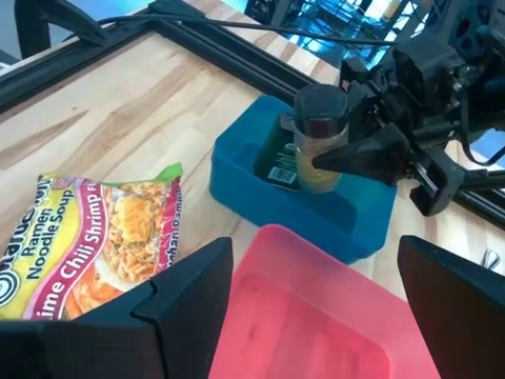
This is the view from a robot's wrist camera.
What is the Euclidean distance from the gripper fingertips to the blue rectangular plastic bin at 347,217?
31.4 centimetres
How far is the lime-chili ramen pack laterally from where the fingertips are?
Left by 15.0 centimetres
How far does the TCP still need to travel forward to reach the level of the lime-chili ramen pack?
11.6 centimetres
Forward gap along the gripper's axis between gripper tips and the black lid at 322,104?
19.2 centimetres
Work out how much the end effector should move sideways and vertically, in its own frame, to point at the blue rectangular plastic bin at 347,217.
Right by 5.9 centimetres, then down by 11.5 centimetres
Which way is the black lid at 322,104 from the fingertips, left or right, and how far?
Right by 1.5 centimetres
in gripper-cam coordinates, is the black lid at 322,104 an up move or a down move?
Up
